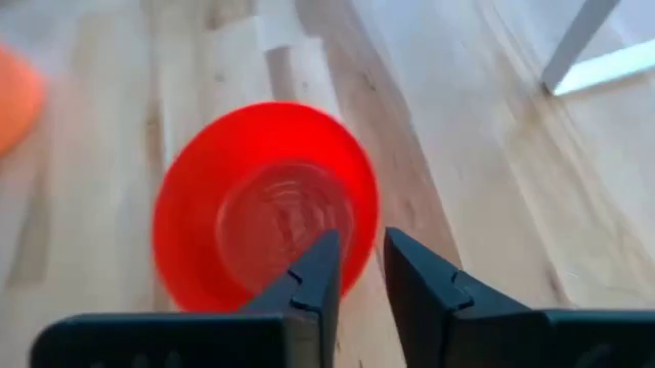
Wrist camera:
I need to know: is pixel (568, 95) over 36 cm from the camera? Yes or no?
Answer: no
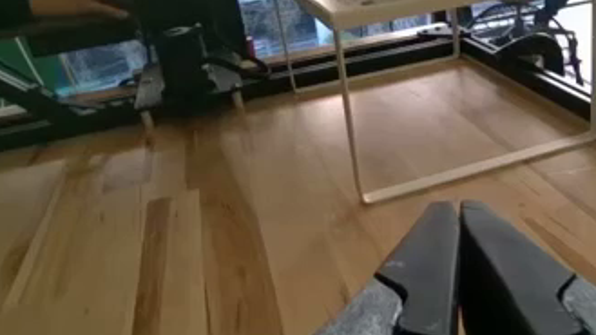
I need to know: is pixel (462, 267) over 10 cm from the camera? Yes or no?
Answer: no
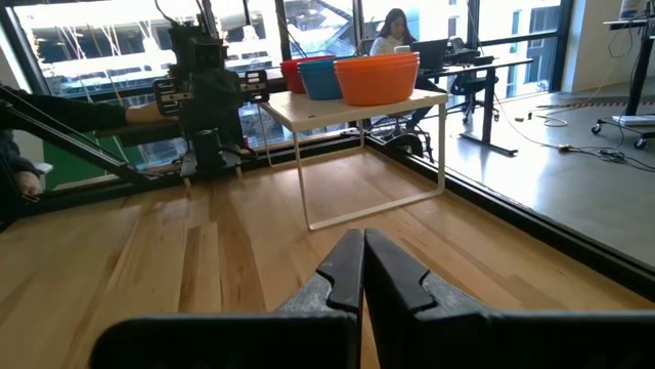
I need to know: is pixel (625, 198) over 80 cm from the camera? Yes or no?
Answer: yes
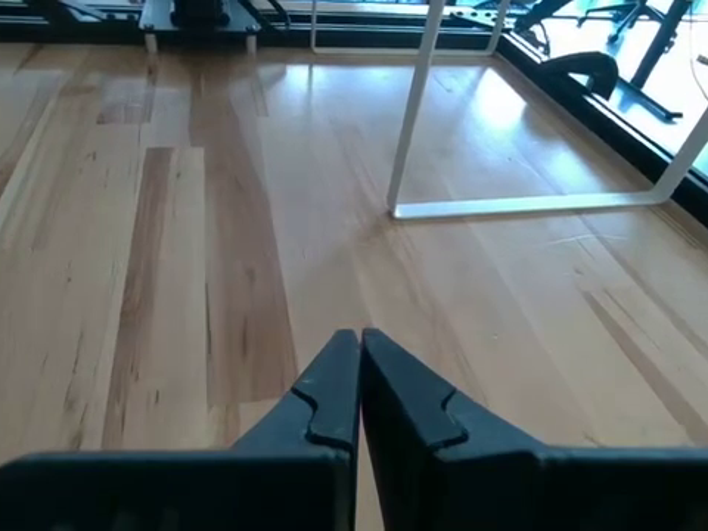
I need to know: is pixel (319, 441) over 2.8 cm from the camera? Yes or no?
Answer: yes
